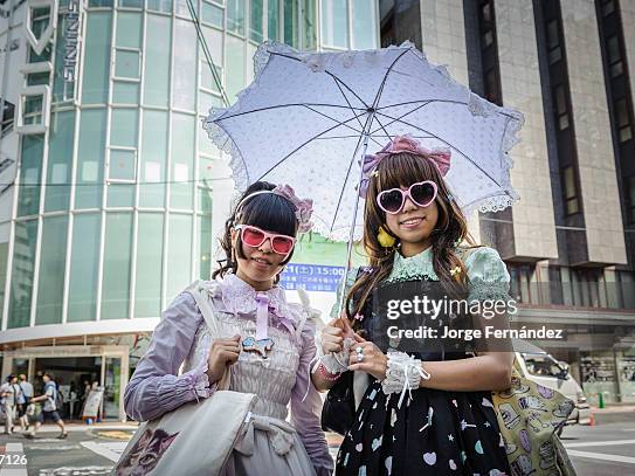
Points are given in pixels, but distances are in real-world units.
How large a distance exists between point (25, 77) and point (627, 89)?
14.3m

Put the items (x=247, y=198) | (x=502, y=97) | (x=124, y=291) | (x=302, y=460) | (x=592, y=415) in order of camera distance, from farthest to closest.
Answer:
(x=502, y=97) > (x=124, y=291) > (x=592, y=415) > (x=247, y=198) > (x=302, y=460)

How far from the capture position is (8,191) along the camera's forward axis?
49.5 feet

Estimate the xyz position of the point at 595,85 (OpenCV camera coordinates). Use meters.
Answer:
(4.34, -2.37, 8.66)

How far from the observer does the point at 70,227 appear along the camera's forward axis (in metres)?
14.7

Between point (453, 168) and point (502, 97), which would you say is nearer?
point (453, 168)

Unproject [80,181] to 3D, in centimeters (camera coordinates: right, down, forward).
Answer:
(-651, -154, 1499)

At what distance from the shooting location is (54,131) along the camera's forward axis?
15.1 meters

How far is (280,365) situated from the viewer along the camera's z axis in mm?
1743

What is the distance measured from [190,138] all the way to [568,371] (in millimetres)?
13088

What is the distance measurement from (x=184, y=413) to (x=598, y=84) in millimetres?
8917

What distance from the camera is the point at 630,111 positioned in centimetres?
675

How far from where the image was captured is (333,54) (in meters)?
2.25

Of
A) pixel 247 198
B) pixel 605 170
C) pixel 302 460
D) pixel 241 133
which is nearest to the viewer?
pixel 302 460

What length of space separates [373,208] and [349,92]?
2.37 feet

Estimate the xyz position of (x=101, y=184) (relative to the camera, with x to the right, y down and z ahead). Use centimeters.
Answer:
(-589, -146, 1489)

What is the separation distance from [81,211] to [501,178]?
47.4 ft

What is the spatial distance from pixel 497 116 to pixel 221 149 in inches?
48.3

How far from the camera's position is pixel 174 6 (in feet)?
52.6

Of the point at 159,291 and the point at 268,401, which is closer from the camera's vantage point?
the point at 268,401

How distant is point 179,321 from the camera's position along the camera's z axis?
5.63 feet

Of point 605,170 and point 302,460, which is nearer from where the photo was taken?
point 302,460

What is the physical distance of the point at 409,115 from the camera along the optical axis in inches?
91.6
